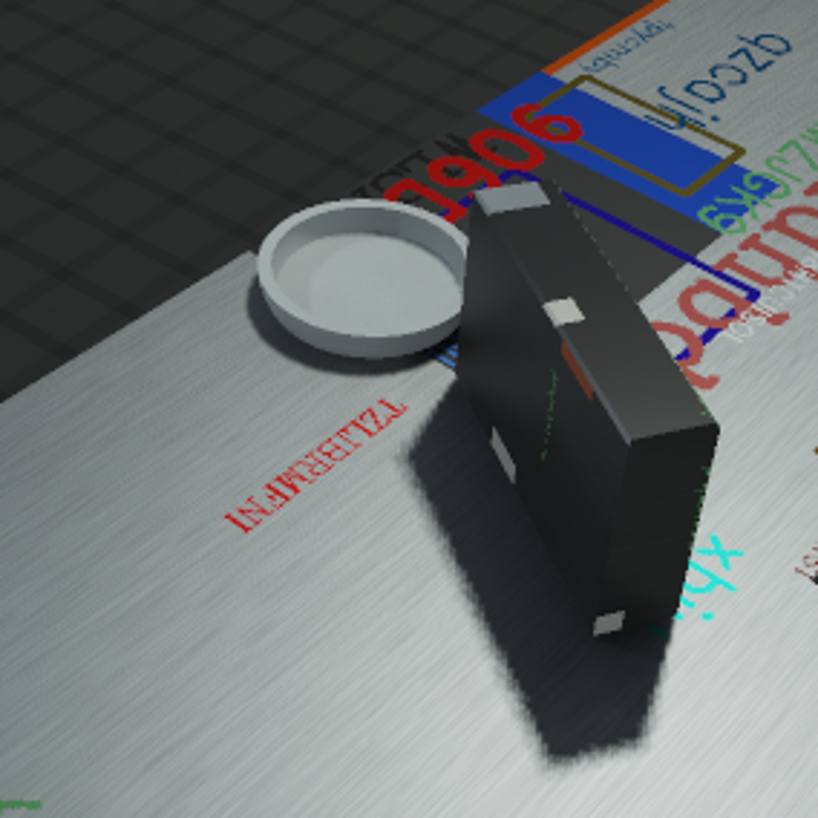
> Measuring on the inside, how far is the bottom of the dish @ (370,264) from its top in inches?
0.3 inches
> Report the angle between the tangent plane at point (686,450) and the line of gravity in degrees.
0 deg
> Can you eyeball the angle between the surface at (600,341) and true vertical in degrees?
90 deg
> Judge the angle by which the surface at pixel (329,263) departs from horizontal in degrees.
0 deg
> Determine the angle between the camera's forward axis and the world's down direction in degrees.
48 deg
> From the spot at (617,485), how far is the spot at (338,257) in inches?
5.5 inches
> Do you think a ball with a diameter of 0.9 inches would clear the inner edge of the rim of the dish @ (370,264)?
Yes
